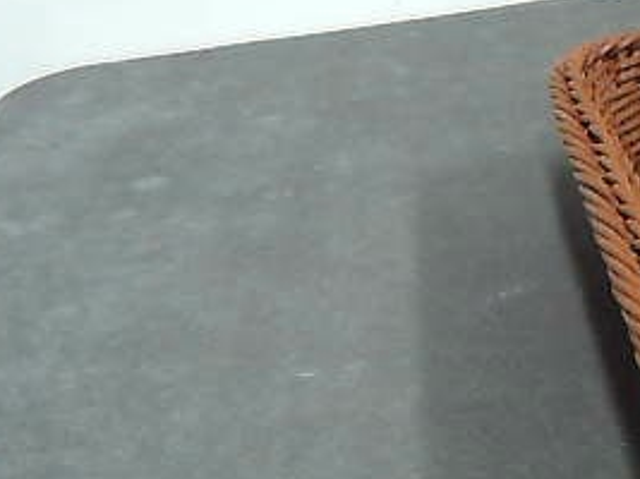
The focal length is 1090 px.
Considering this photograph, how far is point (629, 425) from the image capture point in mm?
318

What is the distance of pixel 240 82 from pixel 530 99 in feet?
0.619

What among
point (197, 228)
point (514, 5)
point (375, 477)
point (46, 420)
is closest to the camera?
point (375, 477)

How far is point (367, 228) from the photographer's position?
1.512 ft

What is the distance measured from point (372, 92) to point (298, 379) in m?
0.277

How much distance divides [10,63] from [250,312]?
15.44 inches

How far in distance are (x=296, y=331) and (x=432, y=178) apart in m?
0.129

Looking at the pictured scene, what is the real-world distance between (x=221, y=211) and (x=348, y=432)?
186mm

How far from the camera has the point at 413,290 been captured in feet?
1.343

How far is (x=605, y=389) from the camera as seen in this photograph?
0.336m

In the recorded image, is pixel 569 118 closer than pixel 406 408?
No

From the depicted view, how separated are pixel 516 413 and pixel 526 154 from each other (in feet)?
0.641

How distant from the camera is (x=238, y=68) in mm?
693

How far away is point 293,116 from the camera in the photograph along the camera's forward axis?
1.973ft

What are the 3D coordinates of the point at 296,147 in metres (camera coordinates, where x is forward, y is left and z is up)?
(0.560, 0.012, 0.046)

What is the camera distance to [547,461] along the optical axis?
31.0 centimetres

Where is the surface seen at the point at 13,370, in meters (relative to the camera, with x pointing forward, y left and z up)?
(0.408, 0.114, -0.049)

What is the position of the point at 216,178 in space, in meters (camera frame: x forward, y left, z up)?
(0.537, 0.050, 0.029)

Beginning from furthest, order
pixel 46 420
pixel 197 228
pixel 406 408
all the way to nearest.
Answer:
pixel 197 228
pixel 46 420
pixel 406 408

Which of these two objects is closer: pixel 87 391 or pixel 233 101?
pixel 87 391

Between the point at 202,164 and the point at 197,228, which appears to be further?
the point at 202,164

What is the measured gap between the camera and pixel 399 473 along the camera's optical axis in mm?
317

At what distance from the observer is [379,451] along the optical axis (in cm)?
32.8
